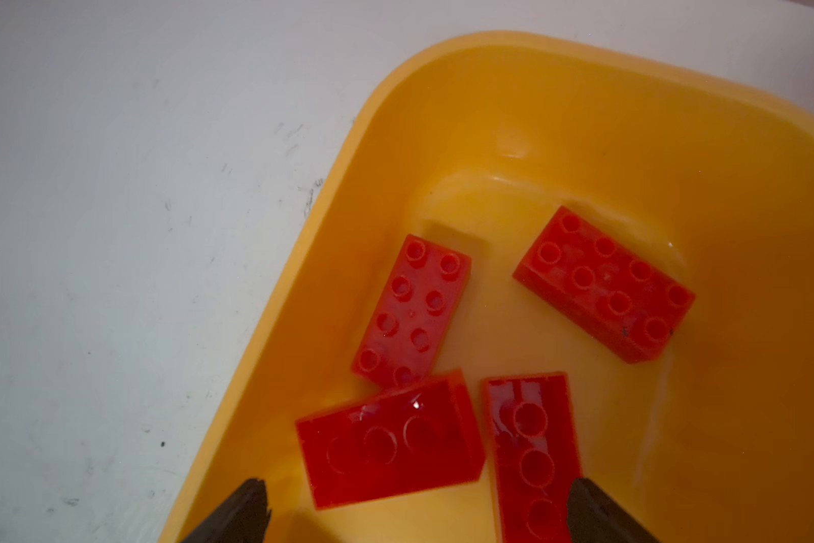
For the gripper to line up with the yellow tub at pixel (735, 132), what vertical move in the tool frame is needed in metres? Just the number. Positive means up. 0.084
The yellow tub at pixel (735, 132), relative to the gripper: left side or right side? right
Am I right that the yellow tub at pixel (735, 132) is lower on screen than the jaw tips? no
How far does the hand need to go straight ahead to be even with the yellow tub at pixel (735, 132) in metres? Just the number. 0.061
